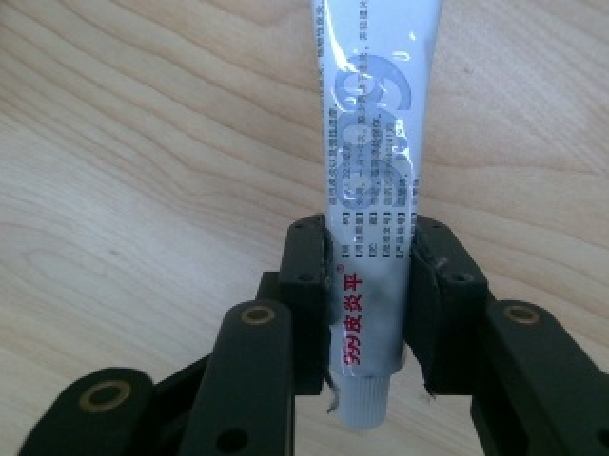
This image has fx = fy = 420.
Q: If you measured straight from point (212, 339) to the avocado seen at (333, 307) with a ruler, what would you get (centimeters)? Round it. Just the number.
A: can't see any avocado
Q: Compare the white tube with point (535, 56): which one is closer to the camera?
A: white tube
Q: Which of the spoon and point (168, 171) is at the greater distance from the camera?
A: not in frame
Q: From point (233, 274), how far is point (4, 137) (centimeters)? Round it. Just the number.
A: 9
